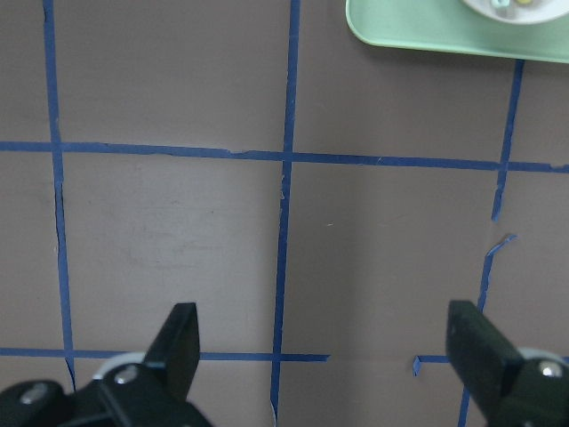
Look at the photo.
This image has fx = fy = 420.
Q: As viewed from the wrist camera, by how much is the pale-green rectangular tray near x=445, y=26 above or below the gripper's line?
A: 6.7 inches up
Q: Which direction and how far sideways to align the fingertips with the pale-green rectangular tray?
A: 5.4 inches to the right
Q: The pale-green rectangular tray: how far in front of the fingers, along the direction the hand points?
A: 12.1 inches
